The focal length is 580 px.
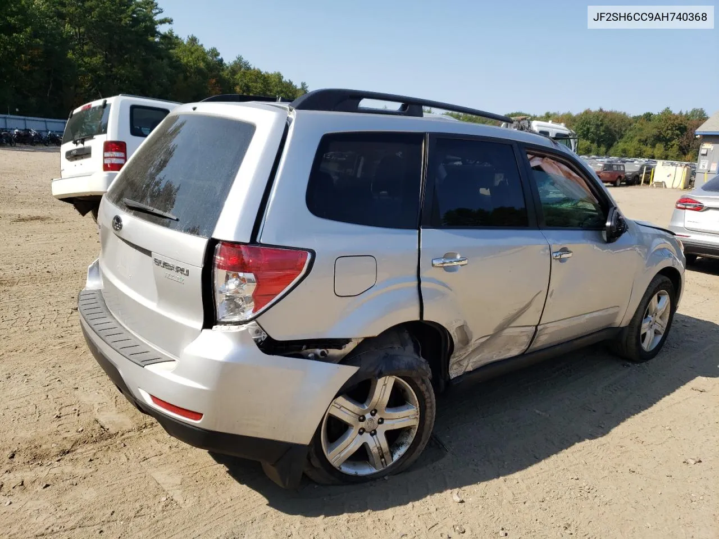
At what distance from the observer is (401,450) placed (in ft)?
10.2

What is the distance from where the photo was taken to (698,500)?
123 inches

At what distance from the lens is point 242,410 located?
247 centimetres

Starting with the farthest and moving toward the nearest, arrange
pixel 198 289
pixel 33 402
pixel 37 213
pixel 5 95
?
pixel 5 95 > pixel 37 213 > pixel 33 402 > pixel 198 289

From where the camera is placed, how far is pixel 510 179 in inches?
141

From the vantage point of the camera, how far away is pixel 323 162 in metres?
2.69

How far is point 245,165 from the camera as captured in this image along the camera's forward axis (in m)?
2.55

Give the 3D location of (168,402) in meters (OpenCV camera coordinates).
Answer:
(-0.83, 0.58, 2.50)

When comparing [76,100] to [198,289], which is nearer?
[198,289]

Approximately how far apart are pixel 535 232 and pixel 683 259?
7.93 feet

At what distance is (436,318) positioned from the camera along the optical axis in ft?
9.96

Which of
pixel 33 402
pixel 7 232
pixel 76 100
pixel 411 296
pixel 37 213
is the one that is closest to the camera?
pixel 411 296

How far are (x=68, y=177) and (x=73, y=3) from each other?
5440cm

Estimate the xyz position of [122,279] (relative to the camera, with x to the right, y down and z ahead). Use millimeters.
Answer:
(-1245, 55, 3029)

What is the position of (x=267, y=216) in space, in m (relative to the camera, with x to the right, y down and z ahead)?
(-0.39, -0.23, 2.47)

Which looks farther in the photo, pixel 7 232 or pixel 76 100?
pixel 76 100

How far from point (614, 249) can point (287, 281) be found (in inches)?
110

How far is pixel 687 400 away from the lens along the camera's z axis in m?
4.33

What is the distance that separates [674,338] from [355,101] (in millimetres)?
4411

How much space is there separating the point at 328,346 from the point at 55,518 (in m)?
1.46

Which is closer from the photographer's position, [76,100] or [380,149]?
[380,149]

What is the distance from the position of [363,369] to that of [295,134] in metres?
1.14

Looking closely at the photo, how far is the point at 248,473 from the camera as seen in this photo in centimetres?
308
